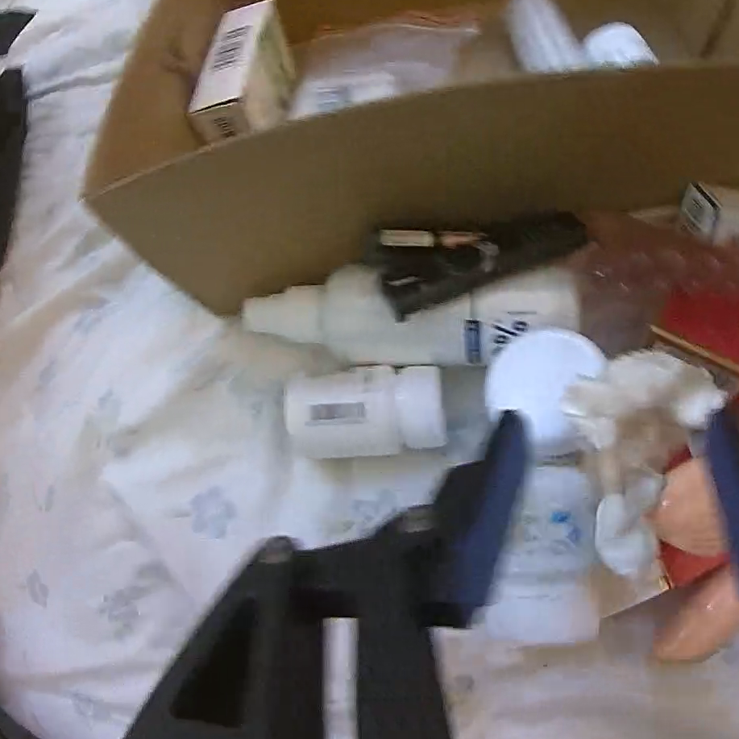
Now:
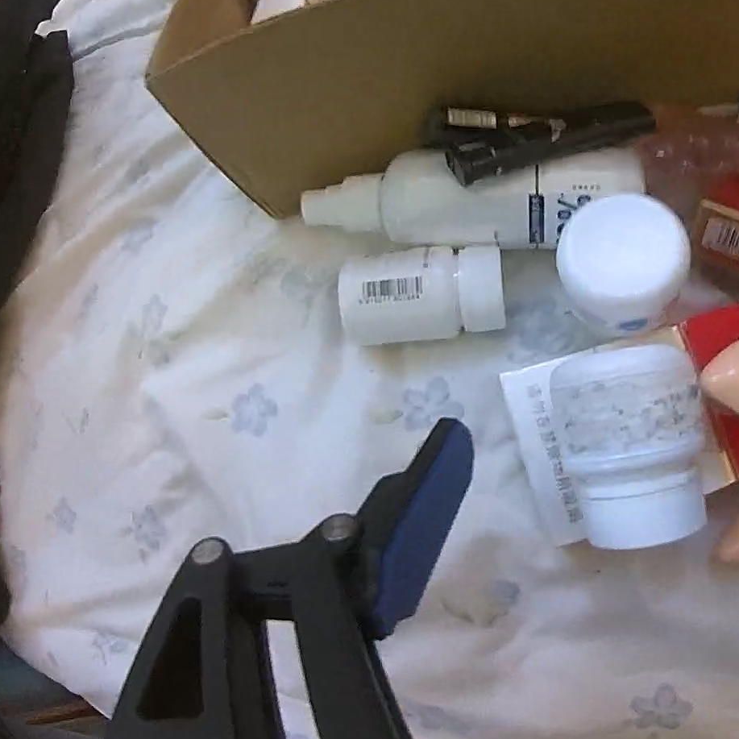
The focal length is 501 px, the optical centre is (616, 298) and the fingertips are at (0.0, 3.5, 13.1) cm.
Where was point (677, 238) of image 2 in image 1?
[607, 376]
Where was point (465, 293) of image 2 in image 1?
[406, 416]
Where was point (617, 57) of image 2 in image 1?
[554, 174]
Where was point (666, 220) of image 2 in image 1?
[591, 357]
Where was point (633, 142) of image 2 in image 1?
[568, 259]
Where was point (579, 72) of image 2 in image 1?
[518, 184]
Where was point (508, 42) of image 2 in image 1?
[443, 167]
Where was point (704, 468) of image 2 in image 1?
[639, 580]
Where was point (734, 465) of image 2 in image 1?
[666, 575]
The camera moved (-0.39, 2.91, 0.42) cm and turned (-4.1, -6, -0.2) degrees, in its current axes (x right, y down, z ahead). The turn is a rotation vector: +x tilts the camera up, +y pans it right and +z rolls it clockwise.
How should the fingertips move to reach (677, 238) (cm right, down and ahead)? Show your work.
Match in image 1: (607, 376)
Lens distortion: small
With the camera's turn undone = (607, 376) rotated by (4.1, 6, 0.2) degrees = (659, 340)
Shift in y = 340 - 238 = 102 px
Pixels from centre = 340 - 298 = 42 px
Depth = (focal length * move down - pixels from centre * move ahead) / shift = (501 * 2.91 - 42 * 0.42) / 102 = (1457.91 - 17.64) / 102 = 1440.27 / 102 = 14.1 cm
Right of the camera = (x - centre x) * depth / focal length = (677 - 616) * 14.1 / 501 = 1.7 cm
Down from the camera = (y - centre y) * depth / focal length = (238 - 298) * 14.1 / 501 = -1.7 cm
From the fingertips = (right, down, depth) - fingertips = (1.7, -1.7, 14.1) - (0.0, 3.5, 13.1) = (1.7, -5.2, 1.0) cm
Between the fingers? no
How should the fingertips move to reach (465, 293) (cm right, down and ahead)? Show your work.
Match in image 1: (406, 416)
Lens distortion: too large to triangulate
Depth ~ 16.0 cm
Right of the camera ~ -5.0 cm
Down from the camera ~ -0.1 cm
From the fingertips = (right, down, depth) - fingertips = (-5.0, -0.1, 16.0) - (0.0, 3.5, 13.1) = (-5.0, -3.6, 2.9) cm
Between the fingers? no
